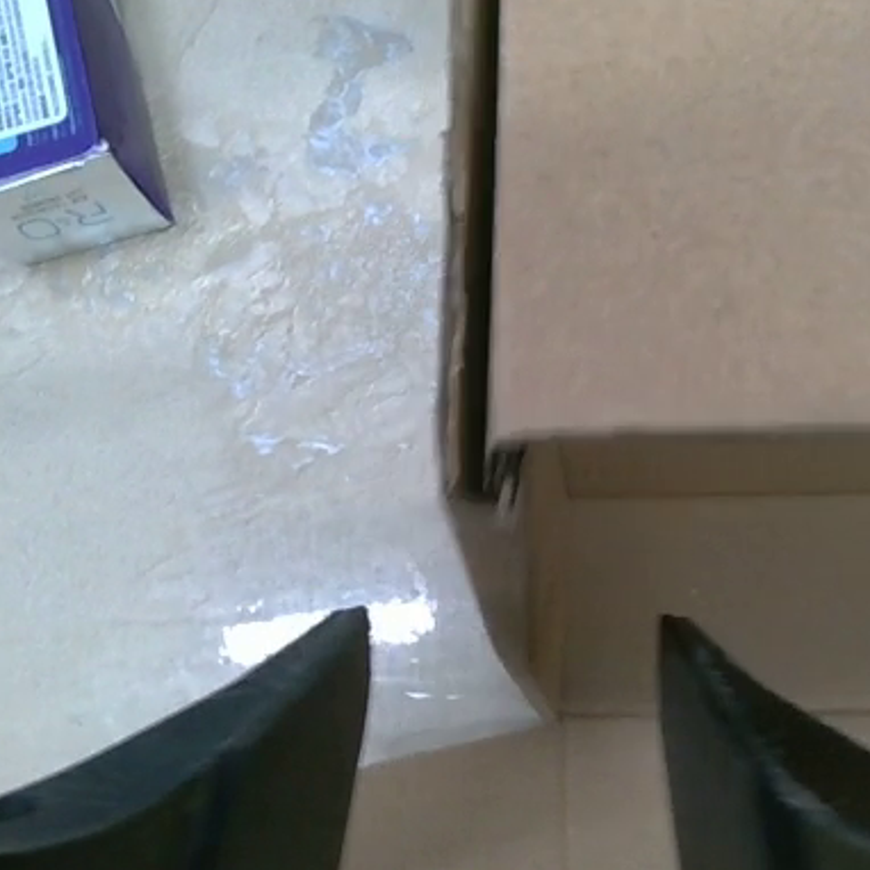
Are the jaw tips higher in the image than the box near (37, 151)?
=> no
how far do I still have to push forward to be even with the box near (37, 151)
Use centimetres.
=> 13.9cm
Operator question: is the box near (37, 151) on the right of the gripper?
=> no
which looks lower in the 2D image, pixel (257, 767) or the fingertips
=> pixel (257, 767)
